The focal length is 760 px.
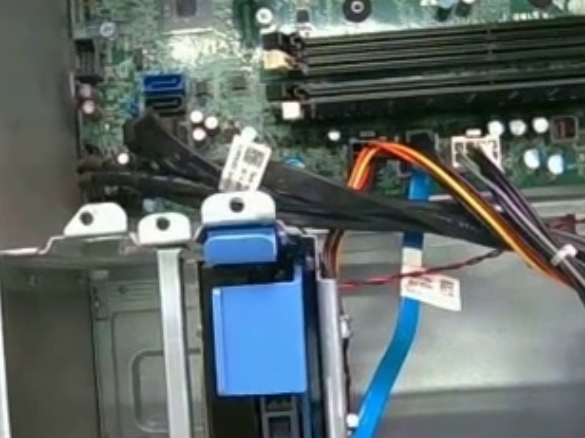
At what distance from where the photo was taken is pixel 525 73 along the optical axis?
31.5 centimetres

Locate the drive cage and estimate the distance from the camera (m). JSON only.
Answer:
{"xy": [124, 391], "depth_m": 0.330}

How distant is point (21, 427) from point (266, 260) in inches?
4.16

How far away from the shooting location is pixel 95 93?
0.322 meters

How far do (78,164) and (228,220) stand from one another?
5.97 inches

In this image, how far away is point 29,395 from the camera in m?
0.237

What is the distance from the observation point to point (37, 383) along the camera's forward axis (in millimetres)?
245

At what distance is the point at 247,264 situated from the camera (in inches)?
7.18

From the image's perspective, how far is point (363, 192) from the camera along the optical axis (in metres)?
0.258

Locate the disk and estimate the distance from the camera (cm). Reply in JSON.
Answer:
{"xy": [261, 325], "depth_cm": 17.7}

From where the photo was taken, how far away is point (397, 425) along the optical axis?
0.331 metres

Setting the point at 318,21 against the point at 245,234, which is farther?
the point at 318,21

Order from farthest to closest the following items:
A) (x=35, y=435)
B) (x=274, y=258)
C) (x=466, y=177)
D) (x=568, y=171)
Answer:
1. (x=568, y=171)
2. (x=466, y=177)
3. (x=35, y=435)
4. (x=274, y=258)

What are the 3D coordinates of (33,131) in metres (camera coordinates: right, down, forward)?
(-0.089, -0.030, 0.260)

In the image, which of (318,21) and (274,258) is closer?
(274,258)

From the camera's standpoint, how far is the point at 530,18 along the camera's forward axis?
326mm

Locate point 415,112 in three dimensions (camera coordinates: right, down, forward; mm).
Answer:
(50, -43, 317)

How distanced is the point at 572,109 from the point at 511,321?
0.093m

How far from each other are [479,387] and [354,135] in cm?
12.4
